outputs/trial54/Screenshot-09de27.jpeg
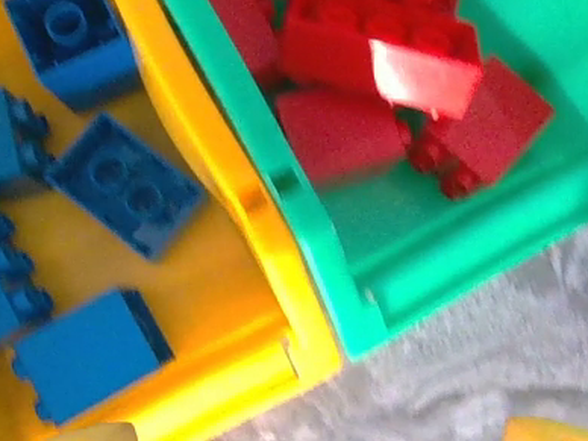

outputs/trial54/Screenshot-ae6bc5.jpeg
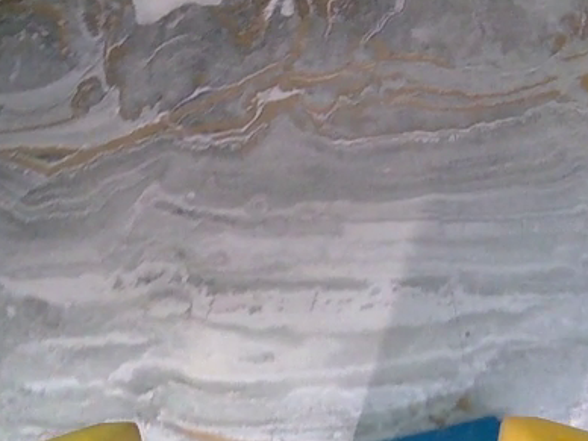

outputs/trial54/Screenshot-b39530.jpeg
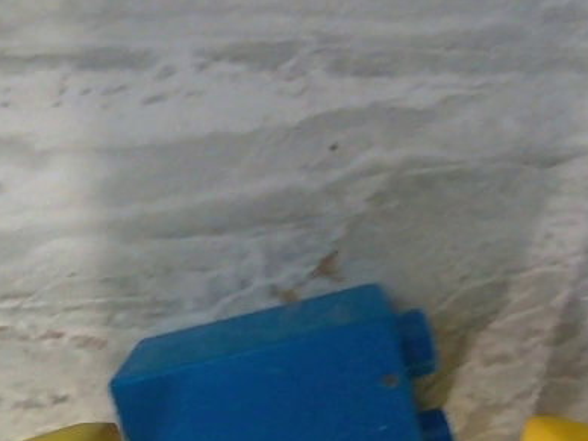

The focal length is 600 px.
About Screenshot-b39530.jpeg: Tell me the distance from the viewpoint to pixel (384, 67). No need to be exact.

Pixel (384, 67) is at a depth of 8 cm.

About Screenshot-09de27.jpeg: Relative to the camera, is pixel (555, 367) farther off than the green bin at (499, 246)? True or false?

True.

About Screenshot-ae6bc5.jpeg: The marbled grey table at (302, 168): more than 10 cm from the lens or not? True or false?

True.

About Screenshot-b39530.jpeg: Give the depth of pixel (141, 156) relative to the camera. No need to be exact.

The estimated depth of pixel (141, 156) from the camera is 9 cm.

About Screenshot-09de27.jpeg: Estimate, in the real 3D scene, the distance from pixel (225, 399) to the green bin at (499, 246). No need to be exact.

Between pixel (225, 399) and the green bin at (499, 246), the distance is 10 cm.

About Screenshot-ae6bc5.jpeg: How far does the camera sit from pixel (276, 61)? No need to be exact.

The range from the camera to pixel (276, 61) is 15 cm.

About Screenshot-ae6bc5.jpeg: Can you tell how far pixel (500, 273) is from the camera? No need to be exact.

The image puts pixel (500, 273) at a depth of 15 cm.

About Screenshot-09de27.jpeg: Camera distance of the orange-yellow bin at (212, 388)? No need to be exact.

The z-distance from the camera to the orange-yellow bin at (212, 388) is 19 cm.

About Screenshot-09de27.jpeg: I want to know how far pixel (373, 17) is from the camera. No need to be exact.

Relative to the camera, pixel (373, 17) sits at a depth of 20 cm.

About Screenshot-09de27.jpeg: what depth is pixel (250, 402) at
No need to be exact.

Pixel (250, 402) is at a depth of 19 cm.

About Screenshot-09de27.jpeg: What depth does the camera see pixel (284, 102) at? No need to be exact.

Measured from the camera, pixel (284, 102) is 21 cm away.

